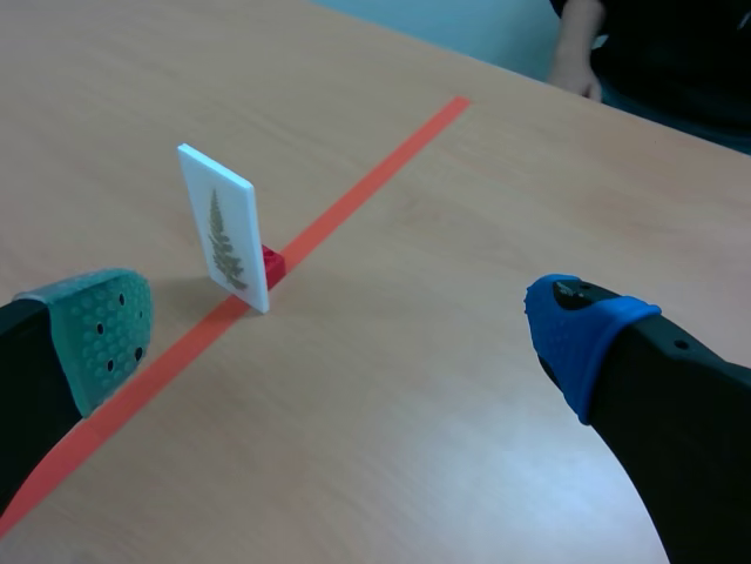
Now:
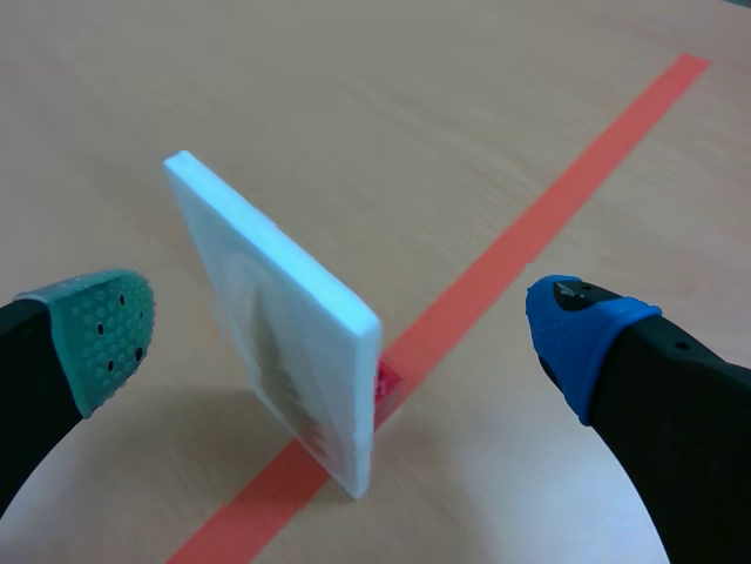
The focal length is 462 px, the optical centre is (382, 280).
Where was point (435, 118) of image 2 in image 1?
[306, 138]
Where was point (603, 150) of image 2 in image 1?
[402, 152]
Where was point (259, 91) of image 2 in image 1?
[195, 125]
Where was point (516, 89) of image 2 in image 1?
[356, 120]
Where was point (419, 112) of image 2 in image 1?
[296, 135]
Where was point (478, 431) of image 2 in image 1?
[323, 284]
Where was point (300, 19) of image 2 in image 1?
[219, 78]
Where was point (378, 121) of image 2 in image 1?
[271, 141]
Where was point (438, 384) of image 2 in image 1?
[303, 266]
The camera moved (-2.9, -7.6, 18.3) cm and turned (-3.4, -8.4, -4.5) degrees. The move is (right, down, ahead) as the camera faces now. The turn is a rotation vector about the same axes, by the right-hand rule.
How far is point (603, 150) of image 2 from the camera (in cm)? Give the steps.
In image 1: (402, 152)
Lens distortion: small
With the camera's turn undone = (402, 152) rotated by (3.4, 8.4, 4.5) degrees = (483, 124)
Shift in x = 483 − 603 = -120 px
Pixels from centre = 483 − 382 = 101 px
Depth = (focal length × move right − pixels from centre × move ahead) ÷ shift = (462 × (-2.9) − 101 × 18.3) ÷ (-120) = (-1339.8 − 1848.3) ÷ (-120) = -3188.1 ÷ (-120) = 26.6 cm
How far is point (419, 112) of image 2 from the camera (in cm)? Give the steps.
In image 1: (296, 135)
Lens distortion: small
With the camera's turn undone = (296, 135) rotated by (3.4, 8.4, 4.5) degrees = (376, 103)
Shift in x = 376 − 419 = -43 px
Pixels from centre = 376 − 382 = -6 px
Depth = (focal length × move right − pixels from centre × move ahead) ÷ shift = (462 × (-2.9) − (-6) × 18.3) ÷ (-43) = (-1339.8 − (-109.8)) ÷ (-43) = -1230 ÷ (-43) = 28.6 cm
